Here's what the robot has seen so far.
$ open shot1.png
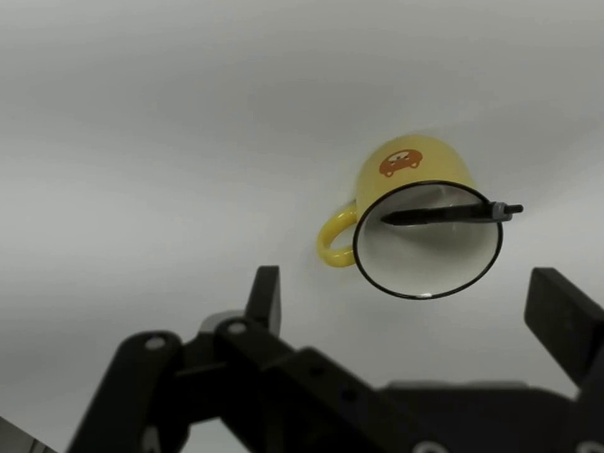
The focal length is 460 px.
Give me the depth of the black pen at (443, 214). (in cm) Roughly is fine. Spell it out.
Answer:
Thirty-one centimetres
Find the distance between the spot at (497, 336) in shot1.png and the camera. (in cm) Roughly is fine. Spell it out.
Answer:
Forty-six centimetres
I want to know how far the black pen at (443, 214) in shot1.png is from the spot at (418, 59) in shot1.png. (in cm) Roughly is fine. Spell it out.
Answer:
Eleven centimetres
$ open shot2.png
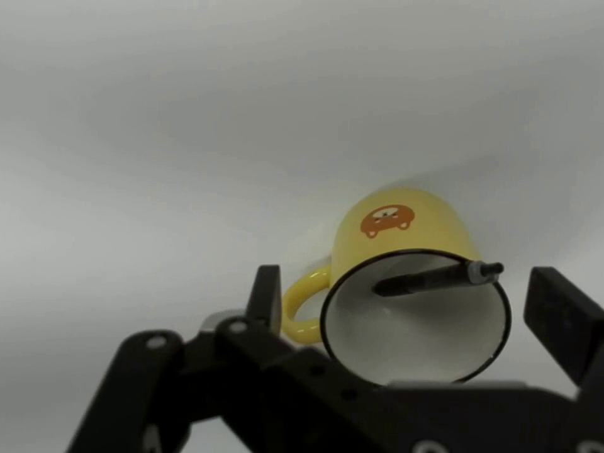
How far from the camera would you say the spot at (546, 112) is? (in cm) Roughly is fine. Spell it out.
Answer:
Twenty-six centimetres
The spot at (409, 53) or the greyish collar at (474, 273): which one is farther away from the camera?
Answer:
The spot at (409, 53)
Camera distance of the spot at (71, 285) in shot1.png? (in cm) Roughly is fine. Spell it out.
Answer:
Forty-five centimetres
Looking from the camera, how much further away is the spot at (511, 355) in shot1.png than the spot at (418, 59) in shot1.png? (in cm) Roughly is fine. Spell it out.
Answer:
Seventeen centimetres
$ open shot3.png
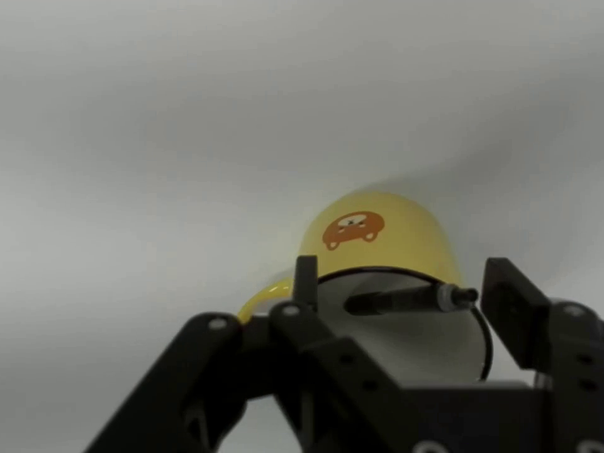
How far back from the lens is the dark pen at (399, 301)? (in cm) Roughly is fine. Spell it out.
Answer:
Twenty centimetres
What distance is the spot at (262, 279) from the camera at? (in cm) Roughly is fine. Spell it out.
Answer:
Twenty-nine centimetres
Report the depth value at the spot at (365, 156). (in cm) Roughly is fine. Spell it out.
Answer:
Twenty-four centimetres
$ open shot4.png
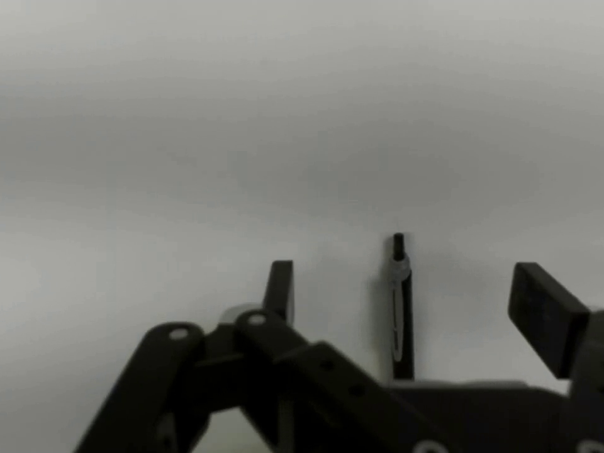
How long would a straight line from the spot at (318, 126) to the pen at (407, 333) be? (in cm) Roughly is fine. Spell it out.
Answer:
Eleven centimetres
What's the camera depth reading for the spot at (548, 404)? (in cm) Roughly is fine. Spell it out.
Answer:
Nine centimetres
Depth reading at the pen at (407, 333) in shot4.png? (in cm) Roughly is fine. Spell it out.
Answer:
Twenty-two centimetres
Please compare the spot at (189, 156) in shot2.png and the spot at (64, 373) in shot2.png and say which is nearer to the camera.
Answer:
The spot at (189, 156) in shot2.png
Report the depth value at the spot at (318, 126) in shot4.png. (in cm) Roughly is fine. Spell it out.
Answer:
Twenty centimetres
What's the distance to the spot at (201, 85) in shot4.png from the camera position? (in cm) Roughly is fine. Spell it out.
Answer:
Twenty centimetres
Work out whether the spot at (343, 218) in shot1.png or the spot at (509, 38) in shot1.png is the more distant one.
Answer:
The spot at (343, 218) in shot1.png
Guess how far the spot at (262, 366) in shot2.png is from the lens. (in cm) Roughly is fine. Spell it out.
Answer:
Ten centimetres
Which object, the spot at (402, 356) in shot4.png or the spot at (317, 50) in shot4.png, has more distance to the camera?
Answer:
The spot at (402, 356) in shot4.png
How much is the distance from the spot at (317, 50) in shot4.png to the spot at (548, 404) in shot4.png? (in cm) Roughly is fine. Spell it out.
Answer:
Fifteen centimetres
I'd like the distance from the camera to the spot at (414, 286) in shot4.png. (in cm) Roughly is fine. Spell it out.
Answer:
Twenty-two centimetres
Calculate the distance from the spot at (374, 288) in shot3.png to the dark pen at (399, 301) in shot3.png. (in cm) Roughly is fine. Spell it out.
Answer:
Six centimetres
